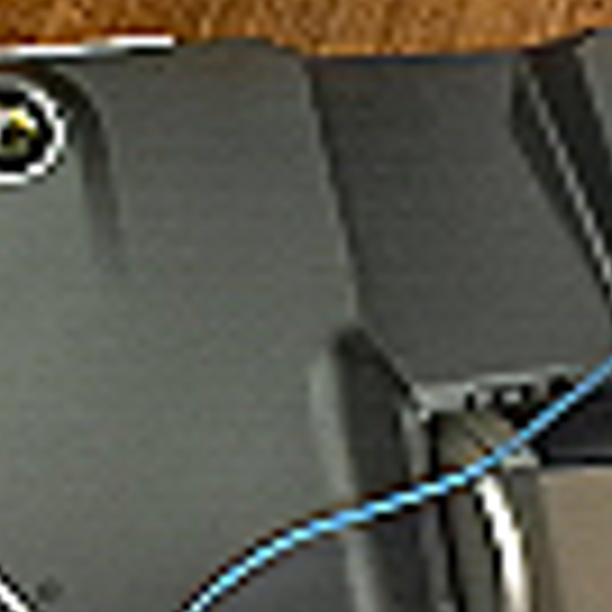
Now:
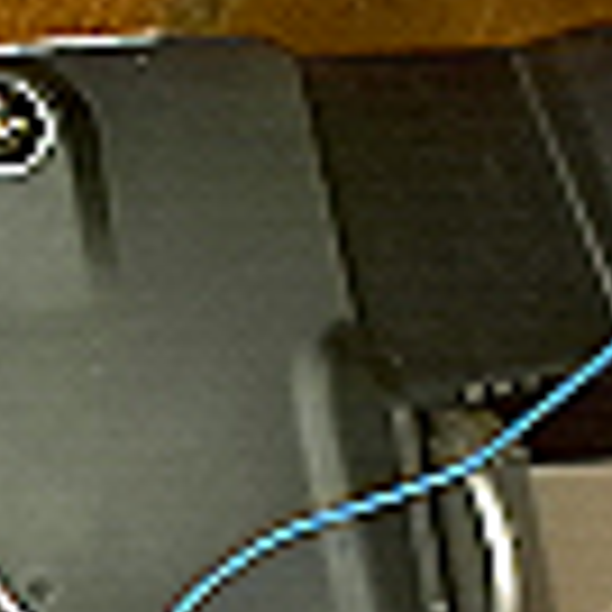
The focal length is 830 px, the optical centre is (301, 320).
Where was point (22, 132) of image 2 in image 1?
[32, 139]
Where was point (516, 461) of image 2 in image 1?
[525, 468]
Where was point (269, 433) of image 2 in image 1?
[279, 439]
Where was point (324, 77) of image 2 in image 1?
[332, 80]
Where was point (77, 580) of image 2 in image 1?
[86, 581]
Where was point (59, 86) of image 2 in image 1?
[67, 93]
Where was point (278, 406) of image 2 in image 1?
[288, 412]
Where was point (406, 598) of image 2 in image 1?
[415, 599]
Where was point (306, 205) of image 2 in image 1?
[315, 211]
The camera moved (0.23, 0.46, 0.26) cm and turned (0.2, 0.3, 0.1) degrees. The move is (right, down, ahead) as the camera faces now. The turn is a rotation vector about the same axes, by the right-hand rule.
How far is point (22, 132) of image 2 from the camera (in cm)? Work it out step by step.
In image 1: (32, 139)
Lens distortion: small
With the camera's turn undone = (32, 139) rotated by (-0.2, -0.3, -0.1) degrees = (27, 142)
Disparity in y = 142 - 132 = 10 px
Pixels from centre = 142 - 320 = -178 px
Depth = (focal length * move down - pixels from centre * move ahead) / disparity = (830 * 0.46 - (-178) * 0.26) / 10 = (381.8 - (-46.28)) / 10 = 428.08 / 10 = 42.8 cm
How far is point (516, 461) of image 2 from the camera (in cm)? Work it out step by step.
In image 1: (525, 468)
Lens distortion: small
With the camera's turn undone = (525, 468) rotated by (-0.2, -0.3, -0.1) degrees = (521, 470)
Disparity in y = 470 - 461 = 9 px, too small to triangulate
Depth by eye: about 35.9 cm
